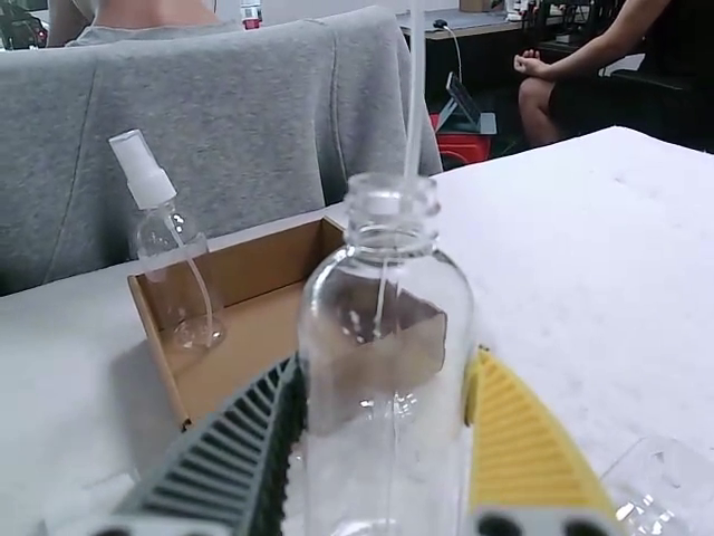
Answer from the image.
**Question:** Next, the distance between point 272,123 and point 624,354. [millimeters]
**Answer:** approx. 389 millimeters

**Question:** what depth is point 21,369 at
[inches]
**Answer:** approx. 15.7 inches

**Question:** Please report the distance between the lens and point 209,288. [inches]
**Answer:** approx. 15.2 inches

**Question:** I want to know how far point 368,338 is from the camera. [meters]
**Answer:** approx. 0.107 meters

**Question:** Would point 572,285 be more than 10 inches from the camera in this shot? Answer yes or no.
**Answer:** yes

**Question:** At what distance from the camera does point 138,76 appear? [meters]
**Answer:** approx. 0.457 meters

